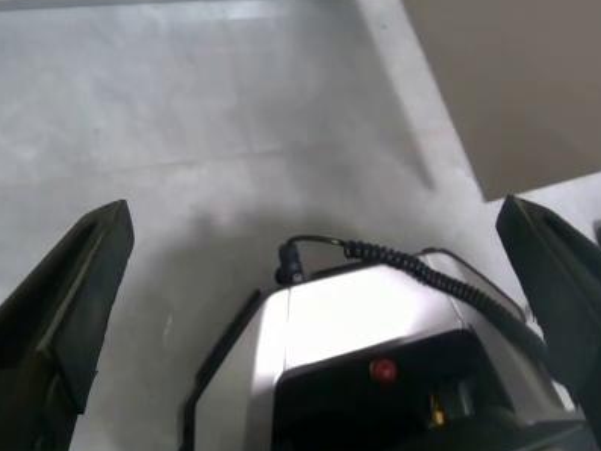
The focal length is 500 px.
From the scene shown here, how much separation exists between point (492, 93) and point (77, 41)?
61.3cm

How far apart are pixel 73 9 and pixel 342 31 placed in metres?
0.447

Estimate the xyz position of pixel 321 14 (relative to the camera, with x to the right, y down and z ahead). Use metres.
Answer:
(0.034, -0.373, 0.873)

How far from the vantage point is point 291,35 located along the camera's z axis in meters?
0.849

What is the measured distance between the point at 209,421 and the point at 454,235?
56.5 cm

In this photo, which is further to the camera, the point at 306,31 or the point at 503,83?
the point at 306,31

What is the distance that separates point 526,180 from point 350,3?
46.7 cm

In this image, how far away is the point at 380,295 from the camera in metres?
0.553

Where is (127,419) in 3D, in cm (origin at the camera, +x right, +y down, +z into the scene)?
(-25.6, 28.7, 69.7)

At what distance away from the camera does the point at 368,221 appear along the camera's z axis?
2.765ft

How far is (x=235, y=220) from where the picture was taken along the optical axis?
0.776 metres

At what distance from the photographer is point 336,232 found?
0.818 metres

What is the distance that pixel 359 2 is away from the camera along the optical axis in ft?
2.954

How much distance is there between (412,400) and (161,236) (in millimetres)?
428

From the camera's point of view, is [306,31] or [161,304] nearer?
[161,304]

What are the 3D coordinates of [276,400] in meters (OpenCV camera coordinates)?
(-0.028, 0.188, 0.516)

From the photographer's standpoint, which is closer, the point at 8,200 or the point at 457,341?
the point at 457,341

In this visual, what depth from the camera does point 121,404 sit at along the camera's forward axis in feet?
2.282

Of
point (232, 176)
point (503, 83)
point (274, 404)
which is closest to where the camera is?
point (274, 404)

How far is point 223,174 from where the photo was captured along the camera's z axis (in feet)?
2.558

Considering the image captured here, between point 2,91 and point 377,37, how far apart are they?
629 mm

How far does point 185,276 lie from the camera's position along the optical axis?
74.2 centimetres

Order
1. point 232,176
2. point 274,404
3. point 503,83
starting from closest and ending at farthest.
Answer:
1. point 274,404
2. point 503,83
3. point 232,176
